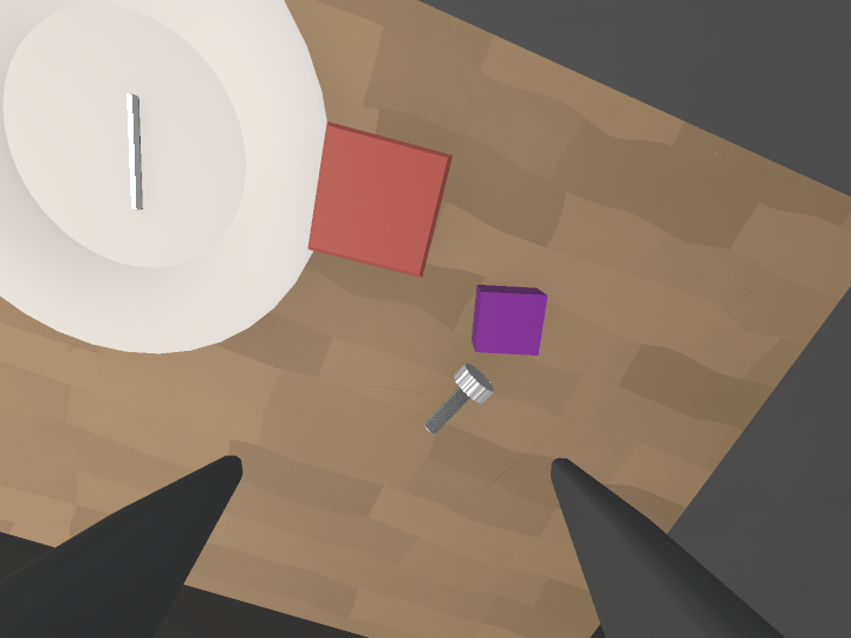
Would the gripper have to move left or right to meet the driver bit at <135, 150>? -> With the gripper as reference, the driver bit at <135, 150> sits to the left.
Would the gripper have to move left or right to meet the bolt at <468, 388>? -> With the gripper as reference, the bolt at <468, 388> sits to the right.
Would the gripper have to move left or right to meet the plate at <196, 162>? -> With the gripper as reference, the plate at <196, 162> sits to the left.
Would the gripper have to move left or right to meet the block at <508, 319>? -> With the gripper as reference, the block at <508, 319> sits to the right.
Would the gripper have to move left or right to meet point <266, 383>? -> With the gripper as reference, point <266, 383> sits to the left.
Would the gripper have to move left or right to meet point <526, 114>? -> With the gripper as reference, point <526, 114> sits to the right.
